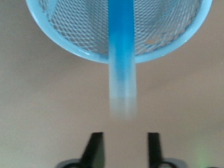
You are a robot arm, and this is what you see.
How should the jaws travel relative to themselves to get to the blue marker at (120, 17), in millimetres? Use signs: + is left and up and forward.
1, 80, -10
